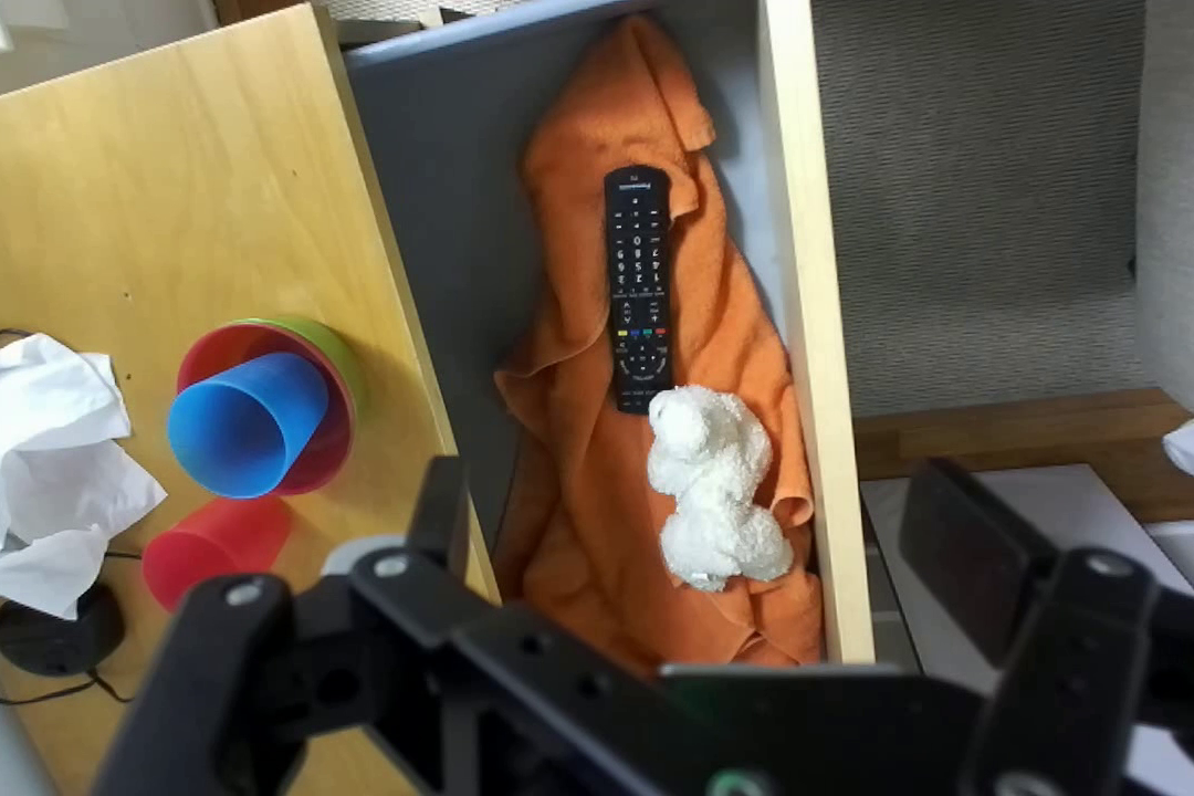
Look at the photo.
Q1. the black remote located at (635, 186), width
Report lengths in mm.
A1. Roughly 50 mm

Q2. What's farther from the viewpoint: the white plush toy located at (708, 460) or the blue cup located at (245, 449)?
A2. The white plush toy

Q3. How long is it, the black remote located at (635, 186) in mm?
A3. Roughly 209 mm

